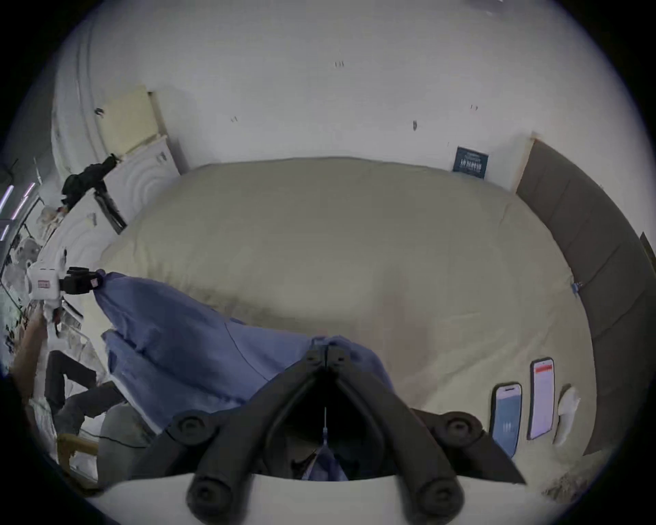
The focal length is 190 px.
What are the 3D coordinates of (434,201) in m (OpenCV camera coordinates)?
(0.344, -0.198, 0.552)

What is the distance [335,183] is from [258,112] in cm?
67.0

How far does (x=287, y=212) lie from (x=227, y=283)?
27.3 centimetres

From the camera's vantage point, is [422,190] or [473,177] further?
[473,177]

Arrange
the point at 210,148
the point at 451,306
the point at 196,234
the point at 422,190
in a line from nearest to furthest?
the point at 451,306 → the point at 196,234 → the point at 422,190 → the point at 210,148

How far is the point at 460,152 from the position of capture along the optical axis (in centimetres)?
69.2

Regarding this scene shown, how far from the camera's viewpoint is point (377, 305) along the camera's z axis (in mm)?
339

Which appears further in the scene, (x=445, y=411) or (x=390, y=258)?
(x=390, y=258)

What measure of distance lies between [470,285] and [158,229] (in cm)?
105.7

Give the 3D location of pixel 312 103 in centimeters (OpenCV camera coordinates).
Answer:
(-7.6, -76.1, 72.0)

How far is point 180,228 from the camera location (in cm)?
56.5

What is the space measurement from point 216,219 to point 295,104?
69.0 cm

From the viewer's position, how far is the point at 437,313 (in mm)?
313

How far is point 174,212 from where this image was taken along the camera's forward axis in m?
0.666

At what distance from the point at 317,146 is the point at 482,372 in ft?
3.523

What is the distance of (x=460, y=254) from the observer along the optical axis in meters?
0.397

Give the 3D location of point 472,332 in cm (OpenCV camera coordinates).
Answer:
(26.2, 12.7, 27.6)

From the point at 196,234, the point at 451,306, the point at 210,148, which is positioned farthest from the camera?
the point at 210,148

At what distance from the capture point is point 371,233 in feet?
1.526

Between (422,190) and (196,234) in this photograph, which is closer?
(196,234)

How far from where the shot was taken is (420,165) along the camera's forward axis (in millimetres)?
786

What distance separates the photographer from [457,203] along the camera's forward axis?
21.41 inches

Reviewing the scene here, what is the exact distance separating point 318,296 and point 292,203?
34.8 cm
